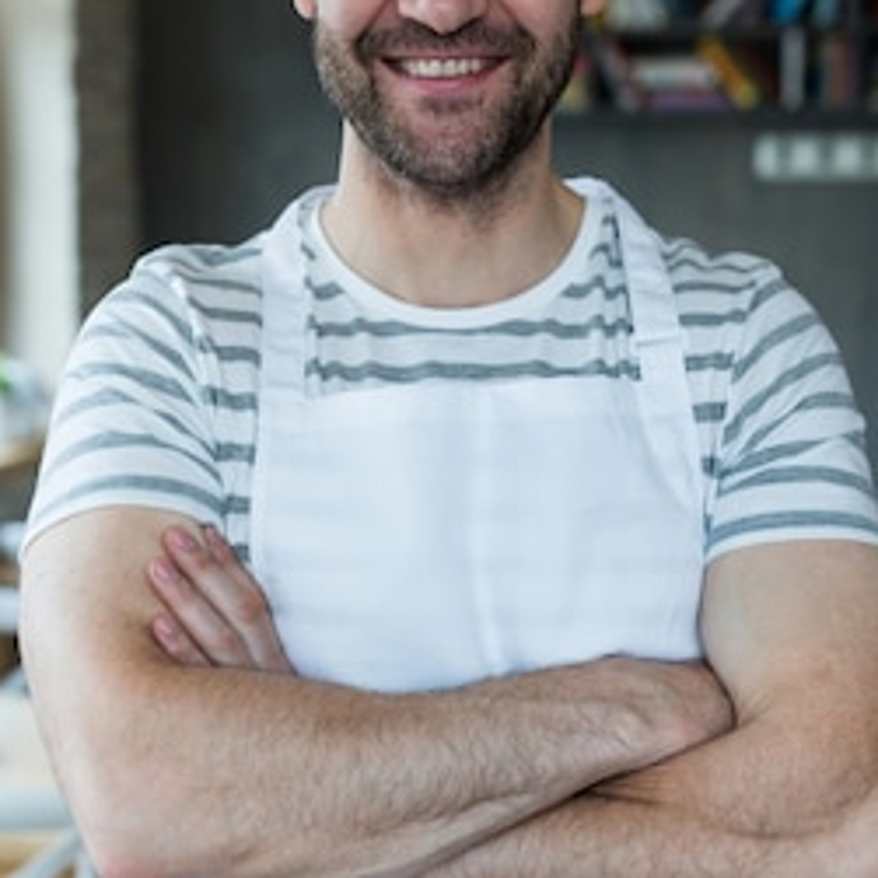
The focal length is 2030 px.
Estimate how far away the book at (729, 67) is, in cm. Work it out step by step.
Opposite edges: (710, 33), (756, 108)
True span ≈ 23.4 cm
Span in pixels = sqrt((756 - 710)^2 + (108 - 33)^2) = 88 px
Distance from the camera = focal length * true span / span in pixels = 2030 * 23.4 / 88 = 539.8 cm
